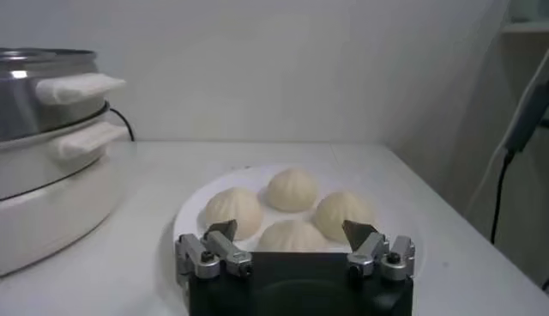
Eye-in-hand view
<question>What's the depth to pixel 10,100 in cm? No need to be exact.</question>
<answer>Looks like 26 cm.</answer>
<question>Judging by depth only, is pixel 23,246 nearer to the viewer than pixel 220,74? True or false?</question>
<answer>True</answer>
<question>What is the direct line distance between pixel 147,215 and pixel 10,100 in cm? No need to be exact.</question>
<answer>I get 22 cm.</answer>
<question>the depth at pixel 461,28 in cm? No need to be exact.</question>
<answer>Its depth is about 57 cm.</answer>
